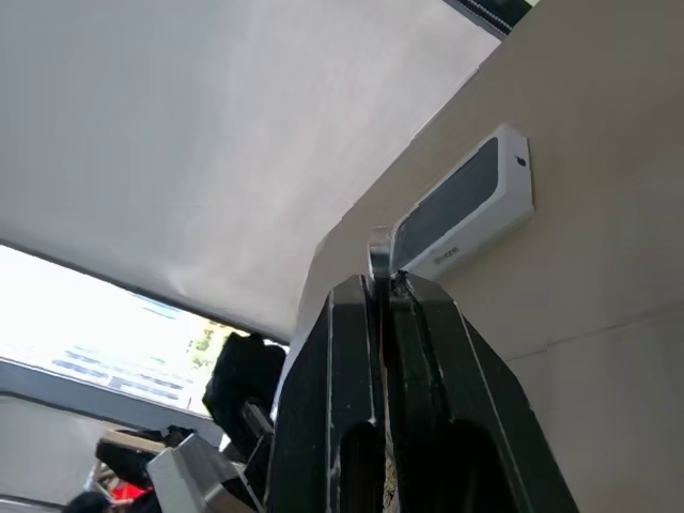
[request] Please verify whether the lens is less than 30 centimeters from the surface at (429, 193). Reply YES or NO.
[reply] NO
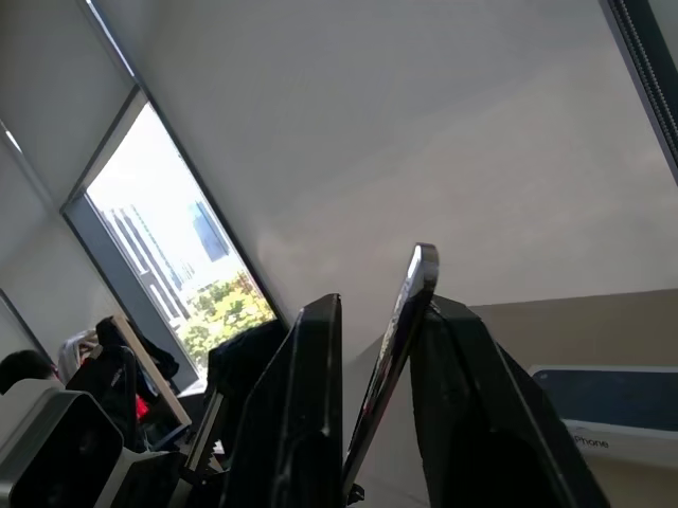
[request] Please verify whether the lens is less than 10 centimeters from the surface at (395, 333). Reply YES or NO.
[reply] YES
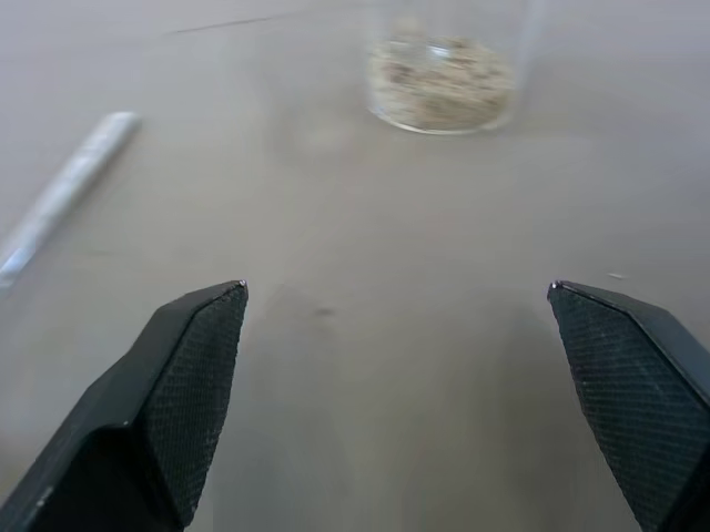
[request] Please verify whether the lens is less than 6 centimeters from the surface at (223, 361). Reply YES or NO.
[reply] NO
